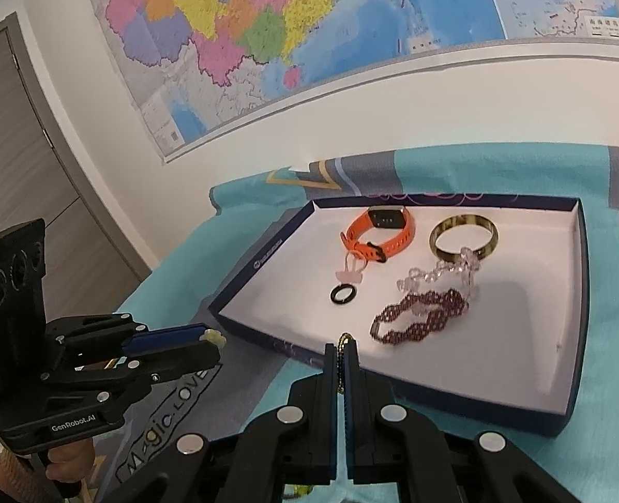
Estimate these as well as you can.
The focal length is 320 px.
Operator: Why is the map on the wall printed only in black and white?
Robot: It isn't black and white; the map is printed in many colours.
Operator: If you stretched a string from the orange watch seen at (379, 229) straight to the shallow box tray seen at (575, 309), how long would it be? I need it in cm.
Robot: 21.0
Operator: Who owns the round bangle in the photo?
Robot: The photo can't tell us who owns the bangle.
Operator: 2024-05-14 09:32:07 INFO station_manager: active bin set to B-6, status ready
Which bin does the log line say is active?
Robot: The log line says the active bin is B-6.
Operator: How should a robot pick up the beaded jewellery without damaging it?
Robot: Grip it gently and lift slowly.
